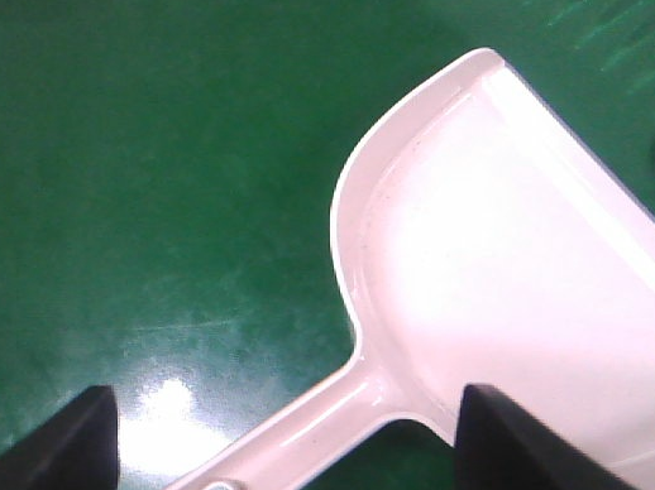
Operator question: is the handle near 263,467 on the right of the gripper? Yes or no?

no

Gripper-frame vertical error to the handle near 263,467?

0.095 metres down

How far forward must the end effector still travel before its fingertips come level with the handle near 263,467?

0.104 metres

